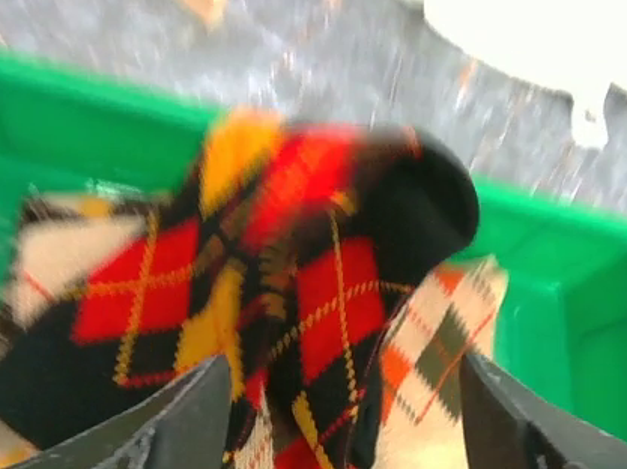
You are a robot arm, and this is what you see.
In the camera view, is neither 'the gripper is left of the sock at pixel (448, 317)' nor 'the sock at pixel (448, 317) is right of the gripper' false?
Yes.
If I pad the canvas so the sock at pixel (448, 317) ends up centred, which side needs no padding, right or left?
Left.
